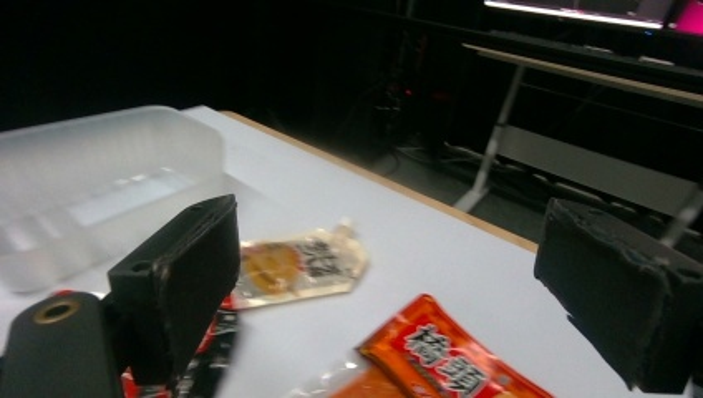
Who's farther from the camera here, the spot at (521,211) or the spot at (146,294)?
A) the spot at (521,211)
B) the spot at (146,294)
A
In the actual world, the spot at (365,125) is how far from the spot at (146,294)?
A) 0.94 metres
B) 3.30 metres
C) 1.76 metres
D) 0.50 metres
C
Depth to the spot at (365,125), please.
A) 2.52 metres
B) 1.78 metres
B
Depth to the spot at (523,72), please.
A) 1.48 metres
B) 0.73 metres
A
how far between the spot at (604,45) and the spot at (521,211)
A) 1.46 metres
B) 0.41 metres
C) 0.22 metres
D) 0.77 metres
D
